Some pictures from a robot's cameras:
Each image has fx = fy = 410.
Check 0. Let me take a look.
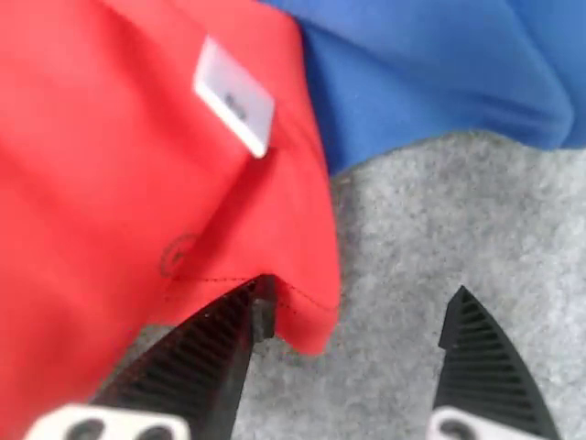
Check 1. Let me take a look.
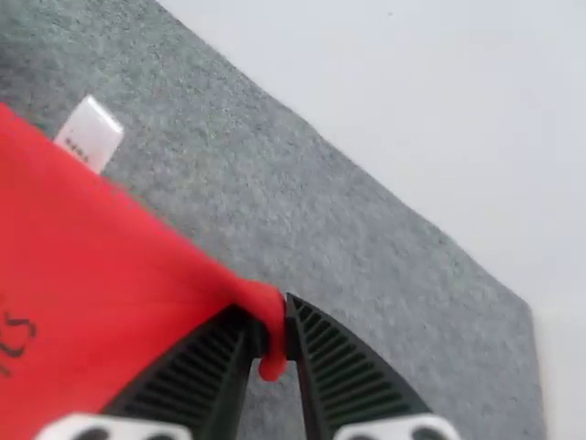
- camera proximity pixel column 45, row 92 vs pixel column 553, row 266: pixel column 45, row 92
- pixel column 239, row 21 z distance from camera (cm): 36.5
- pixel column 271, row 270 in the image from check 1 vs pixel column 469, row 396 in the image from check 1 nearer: pixel column 271, row 270 in the image from check 1
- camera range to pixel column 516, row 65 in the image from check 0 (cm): 10.6
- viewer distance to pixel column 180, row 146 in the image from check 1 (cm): 29.5
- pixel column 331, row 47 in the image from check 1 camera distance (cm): 36.5
